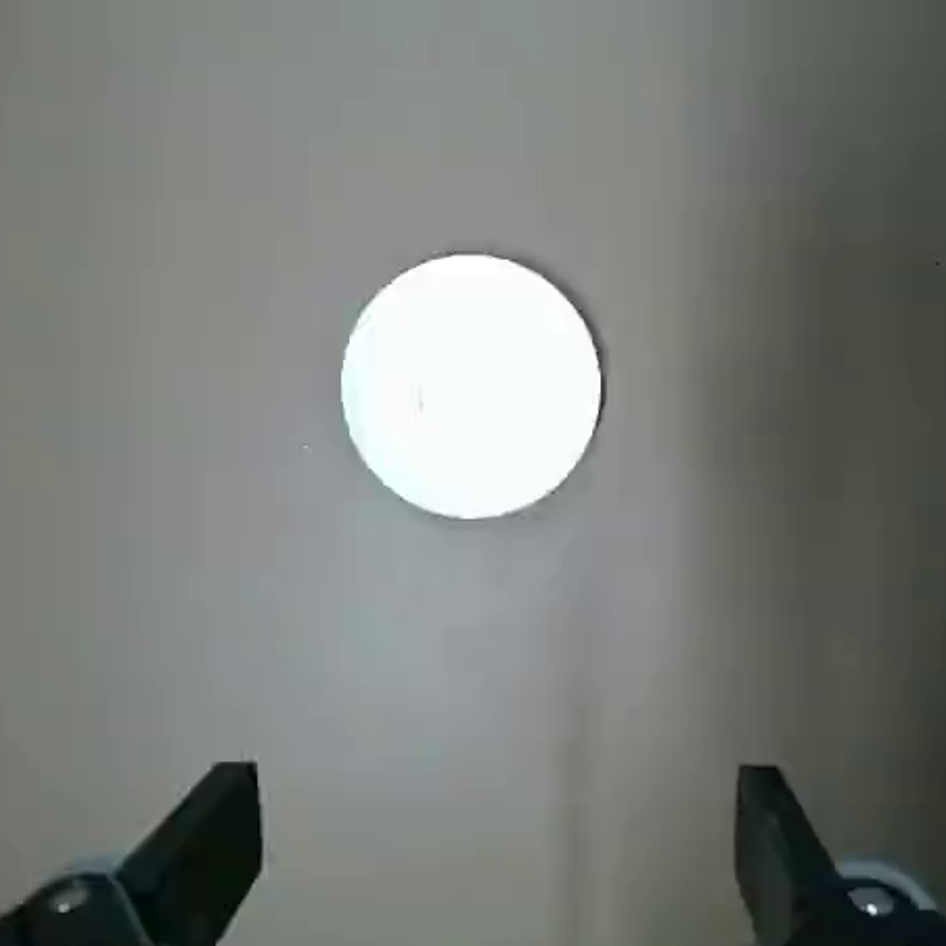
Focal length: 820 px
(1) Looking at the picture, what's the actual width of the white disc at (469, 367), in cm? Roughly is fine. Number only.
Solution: 19
